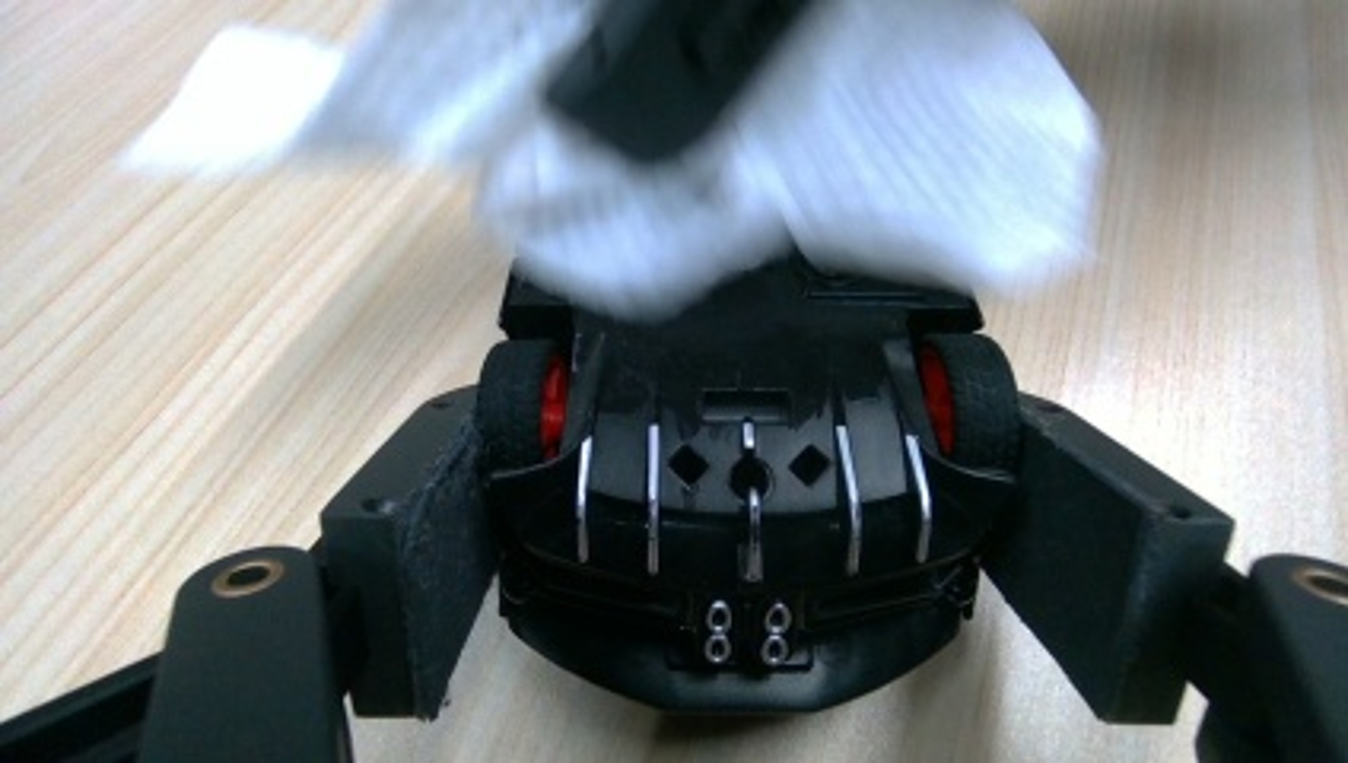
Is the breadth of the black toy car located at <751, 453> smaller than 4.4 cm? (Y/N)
N

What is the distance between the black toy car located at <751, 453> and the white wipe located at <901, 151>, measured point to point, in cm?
4.7

